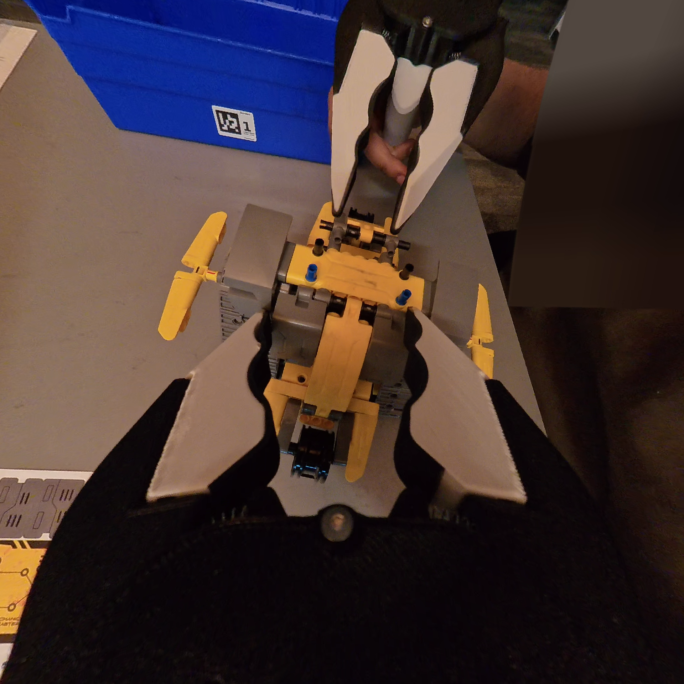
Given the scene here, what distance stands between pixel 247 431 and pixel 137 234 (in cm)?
29.3

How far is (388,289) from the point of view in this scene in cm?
15.1

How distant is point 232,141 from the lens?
0.319 meters

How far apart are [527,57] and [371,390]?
3.016 meters

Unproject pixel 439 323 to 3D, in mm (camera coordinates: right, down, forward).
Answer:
(50, -10, 149)

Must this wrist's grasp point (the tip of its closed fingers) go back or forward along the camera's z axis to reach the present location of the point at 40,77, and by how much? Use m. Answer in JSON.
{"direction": "forward", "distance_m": 0.173}

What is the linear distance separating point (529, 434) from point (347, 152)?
167 mm

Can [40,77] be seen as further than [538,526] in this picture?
Yes

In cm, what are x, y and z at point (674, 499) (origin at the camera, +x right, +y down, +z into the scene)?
(20.7, 9.8, 17.9)

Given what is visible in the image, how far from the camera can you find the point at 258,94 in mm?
271

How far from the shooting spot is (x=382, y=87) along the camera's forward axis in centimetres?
16.8

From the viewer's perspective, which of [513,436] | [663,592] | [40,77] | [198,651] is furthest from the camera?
[40,77]

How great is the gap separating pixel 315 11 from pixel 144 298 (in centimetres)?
40.8

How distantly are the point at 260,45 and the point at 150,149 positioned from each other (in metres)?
0.219

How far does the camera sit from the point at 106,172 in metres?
0.295

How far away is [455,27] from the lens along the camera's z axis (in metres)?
0.161

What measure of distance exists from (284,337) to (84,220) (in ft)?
0.899

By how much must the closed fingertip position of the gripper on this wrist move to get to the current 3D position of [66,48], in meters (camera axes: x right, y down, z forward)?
(-0.234, -0.236, 0.092)

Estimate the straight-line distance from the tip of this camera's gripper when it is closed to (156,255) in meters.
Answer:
0.222

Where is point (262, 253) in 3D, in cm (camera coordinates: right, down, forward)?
(-3.9, -4.4, 14.2)

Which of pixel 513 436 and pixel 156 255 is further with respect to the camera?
pixel 156 255

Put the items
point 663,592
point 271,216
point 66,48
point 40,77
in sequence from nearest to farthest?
point 271,216 < point 663,592 < point 66,48 < point 40,77

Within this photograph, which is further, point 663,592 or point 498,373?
point 498,373

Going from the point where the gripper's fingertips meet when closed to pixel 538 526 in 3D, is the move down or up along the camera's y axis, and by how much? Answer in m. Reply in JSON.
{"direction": "down", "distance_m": 0.050}

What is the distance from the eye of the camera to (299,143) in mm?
317

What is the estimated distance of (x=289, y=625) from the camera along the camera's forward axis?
41 millimetres

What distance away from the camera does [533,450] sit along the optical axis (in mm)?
70
